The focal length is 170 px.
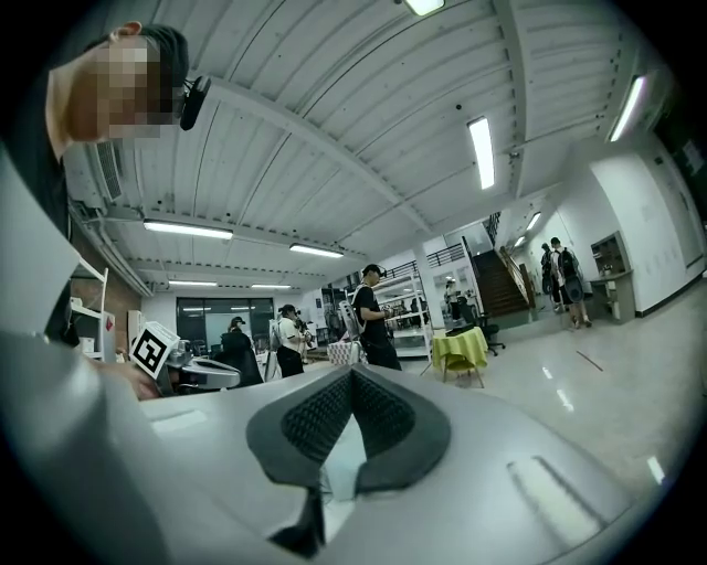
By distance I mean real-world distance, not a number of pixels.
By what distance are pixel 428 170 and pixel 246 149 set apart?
7.420ft

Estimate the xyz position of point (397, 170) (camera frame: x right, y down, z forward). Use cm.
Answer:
(59.7, -150.0, 194.8)

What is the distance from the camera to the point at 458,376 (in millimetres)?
1953

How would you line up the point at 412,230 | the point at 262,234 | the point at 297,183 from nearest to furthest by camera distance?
the point at 297,183
the point at 262,234
the point at 412,230

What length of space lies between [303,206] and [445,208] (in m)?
2.71

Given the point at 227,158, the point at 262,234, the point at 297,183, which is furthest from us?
the point at 262,234

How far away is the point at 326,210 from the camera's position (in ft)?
8.29

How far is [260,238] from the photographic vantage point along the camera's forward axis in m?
2.50

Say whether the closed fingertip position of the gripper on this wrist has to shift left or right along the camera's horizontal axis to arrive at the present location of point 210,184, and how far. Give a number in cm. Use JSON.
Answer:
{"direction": "left", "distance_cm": 169.7}

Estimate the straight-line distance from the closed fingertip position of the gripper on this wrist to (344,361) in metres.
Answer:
2.85

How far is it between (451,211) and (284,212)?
3260 millimetres

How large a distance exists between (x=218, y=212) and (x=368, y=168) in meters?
2.17

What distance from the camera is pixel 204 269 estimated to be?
3148mm

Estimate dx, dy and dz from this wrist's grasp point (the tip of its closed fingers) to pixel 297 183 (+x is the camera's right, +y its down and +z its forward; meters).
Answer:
(-0.696, -1.314, 1.785)

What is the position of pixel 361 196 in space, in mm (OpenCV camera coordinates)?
(140, -1307, 2383)

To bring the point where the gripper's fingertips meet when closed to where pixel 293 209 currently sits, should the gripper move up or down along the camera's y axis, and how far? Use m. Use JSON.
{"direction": "up", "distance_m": 1.165}

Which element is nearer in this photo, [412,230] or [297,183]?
[297,183]

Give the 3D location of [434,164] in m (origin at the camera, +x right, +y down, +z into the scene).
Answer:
(1.125, -1.609, 1.867)

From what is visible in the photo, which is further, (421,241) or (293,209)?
(421,241)

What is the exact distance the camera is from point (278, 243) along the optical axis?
274.7cm

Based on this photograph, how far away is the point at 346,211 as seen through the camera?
2.66 m

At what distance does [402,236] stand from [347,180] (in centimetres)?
236.2

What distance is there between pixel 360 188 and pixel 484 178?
1.67m

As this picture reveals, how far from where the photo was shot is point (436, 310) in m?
3.42

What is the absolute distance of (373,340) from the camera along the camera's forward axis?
1.48m

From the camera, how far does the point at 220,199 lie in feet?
5.64

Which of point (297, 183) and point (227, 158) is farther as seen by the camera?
point (297, 183)
